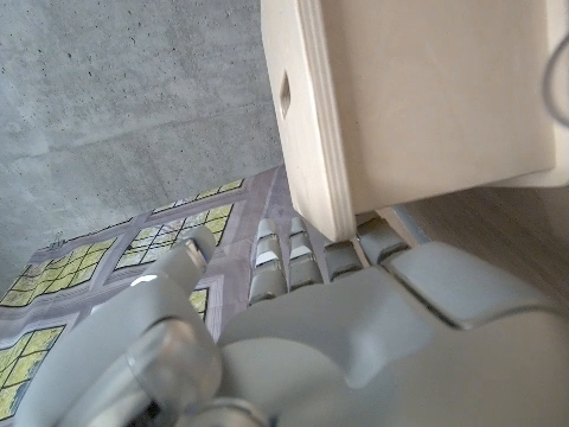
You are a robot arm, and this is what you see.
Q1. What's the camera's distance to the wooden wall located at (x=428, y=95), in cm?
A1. 10.0 centimeters

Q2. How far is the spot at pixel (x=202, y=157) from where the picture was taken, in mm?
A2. 932 millimeters

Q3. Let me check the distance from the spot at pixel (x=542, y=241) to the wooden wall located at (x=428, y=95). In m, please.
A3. 0.106 meters

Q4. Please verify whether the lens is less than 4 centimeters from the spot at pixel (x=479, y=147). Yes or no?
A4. no

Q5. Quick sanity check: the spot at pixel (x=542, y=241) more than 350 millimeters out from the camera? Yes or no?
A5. no

